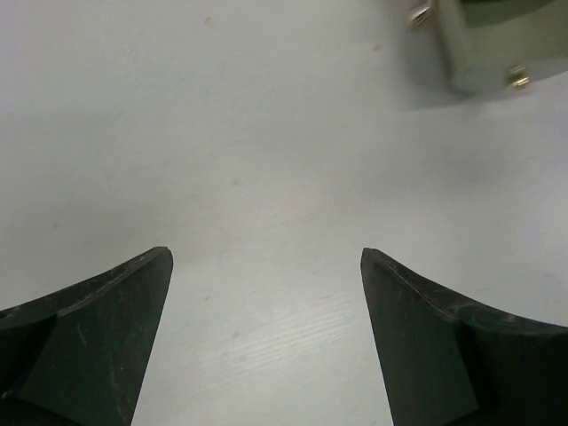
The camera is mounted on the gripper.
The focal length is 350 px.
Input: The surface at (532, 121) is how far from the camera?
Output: 45.4 centimetres
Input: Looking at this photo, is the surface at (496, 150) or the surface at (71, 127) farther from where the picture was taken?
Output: the surface at (496, 150)
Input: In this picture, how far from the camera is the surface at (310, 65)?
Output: 38.2 centimetres
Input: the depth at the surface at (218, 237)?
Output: 33.5 centimetres
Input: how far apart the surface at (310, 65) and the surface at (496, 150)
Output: 25.9 centimetres
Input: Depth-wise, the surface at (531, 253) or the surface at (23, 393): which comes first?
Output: the surface at (23, 393)
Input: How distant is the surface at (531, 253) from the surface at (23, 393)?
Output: 51.3 centimetres
